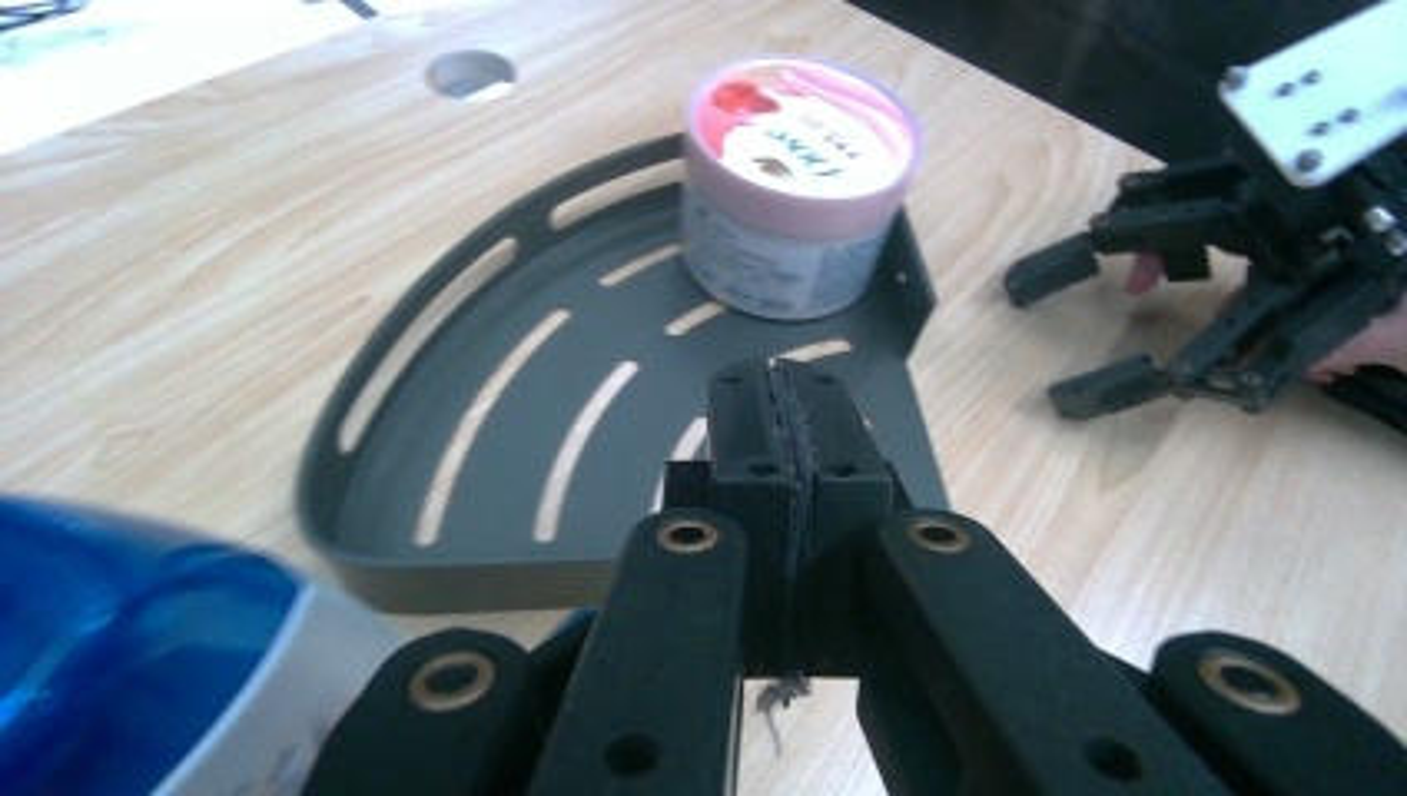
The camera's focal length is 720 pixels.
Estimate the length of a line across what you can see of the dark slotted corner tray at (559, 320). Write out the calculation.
Real size ≈ 23.7 cm
Edges: (307, 459), (928, 286)
Size in pixels = √((928 − 307)² + (459 − 286)²) = 645 px
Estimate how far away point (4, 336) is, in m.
0.28
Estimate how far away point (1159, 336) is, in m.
0.34
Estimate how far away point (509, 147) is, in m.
0.38
